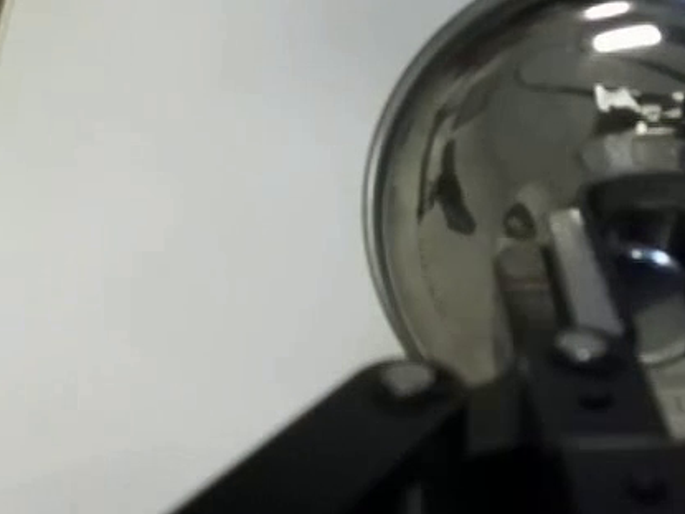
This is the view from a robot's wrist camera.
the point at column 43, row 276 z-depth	31.6cm
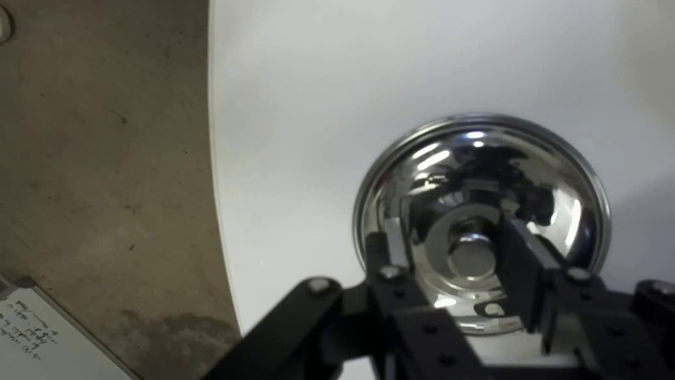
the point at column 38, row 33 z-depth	110.1cm
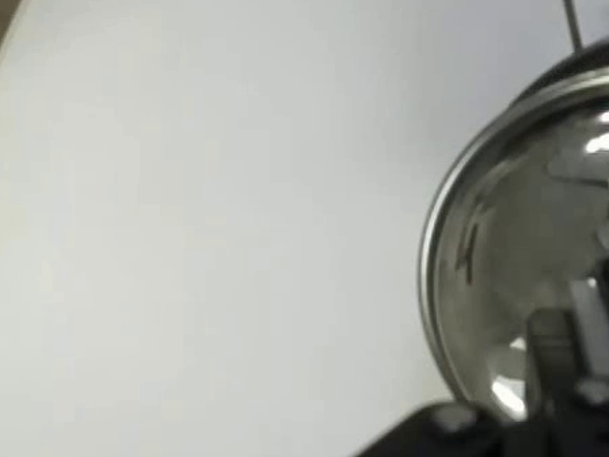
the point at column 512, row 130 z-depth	18.4cm
